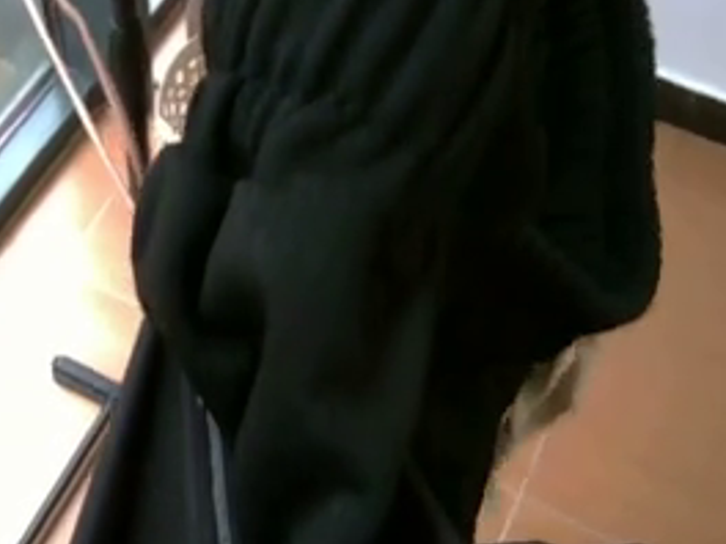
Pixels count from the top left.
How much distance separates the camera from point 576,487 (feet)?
4.7 feet
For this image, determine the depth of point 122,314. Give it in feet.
4.9 feet
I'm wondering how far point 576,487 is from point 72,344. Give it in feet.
2.7 feet
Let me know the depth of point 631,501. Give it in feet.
4.7 feet
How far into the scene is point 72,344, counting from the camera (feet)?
4.8 feet
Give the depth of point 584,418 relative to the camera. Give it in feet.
4.9 feet
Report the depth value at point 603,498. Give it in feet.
4.7 feet
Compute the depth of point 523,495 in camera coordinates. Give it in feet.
4.6 feet
